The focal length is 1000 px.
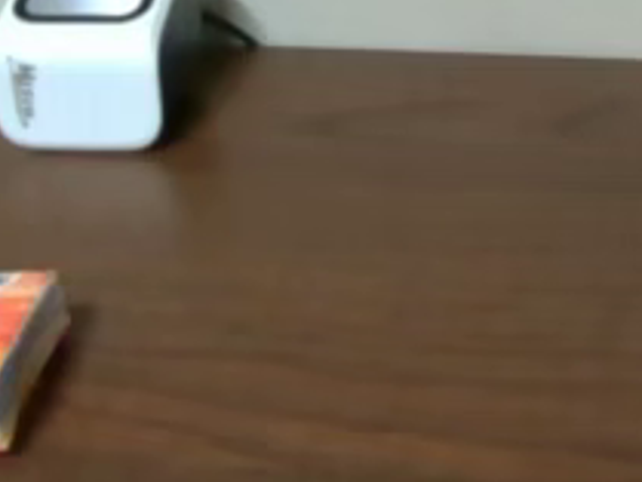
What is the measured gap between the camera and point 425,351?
372 mm

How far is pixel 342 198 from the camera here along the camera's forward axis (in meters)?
0.47

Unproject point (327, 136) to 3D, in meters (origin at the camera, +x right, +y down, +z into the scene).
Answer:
(0.005, -0.055, 0.523)

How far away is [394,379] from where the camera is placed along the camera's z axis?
360mm

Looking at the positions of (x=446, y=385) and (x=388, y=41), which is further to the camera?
(x=388, y=41)

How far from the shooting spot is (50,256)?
44.8cm

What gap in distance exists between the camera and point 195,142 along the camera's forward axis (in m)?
0.53

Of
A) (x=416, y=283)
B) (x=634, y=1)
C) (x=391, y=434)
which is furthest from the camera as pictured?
(x=634, y=1)

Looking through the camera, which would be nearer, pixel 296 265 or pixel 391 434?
pixel 391 434

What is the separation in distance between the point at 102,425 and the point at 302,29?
0.34 meters

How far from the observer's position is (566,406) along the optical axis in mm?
339

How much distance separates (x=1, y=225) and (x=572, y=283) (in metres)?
0.26

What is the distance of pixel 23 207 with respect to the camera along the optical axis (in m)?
0.48

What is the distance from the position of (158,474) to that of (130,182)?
0.20 meters

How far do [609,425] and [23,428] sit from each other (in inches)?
7.87

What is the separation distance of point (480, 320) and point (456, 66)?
24.7 centimetres

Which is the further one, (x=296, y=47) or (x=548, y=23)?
(x=296, y=47)

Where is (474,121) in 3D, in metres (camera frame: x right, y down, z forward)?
(0.083, -0.064, 0.525)

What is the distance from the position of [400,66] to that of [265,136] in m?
0.11

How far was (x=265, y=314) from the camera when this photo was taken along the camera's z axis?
400 mm

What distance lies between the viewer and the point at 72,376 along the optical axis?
38.0 cm

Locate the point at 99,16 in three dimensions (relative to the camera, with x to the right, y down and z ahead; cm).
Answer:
(-10.8, -11.2, 51.1)

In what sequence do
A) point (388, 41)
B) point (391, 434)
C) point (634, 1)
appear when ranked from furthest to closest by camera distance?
point (388, 41) → point (634, 1) → point (391, 434)
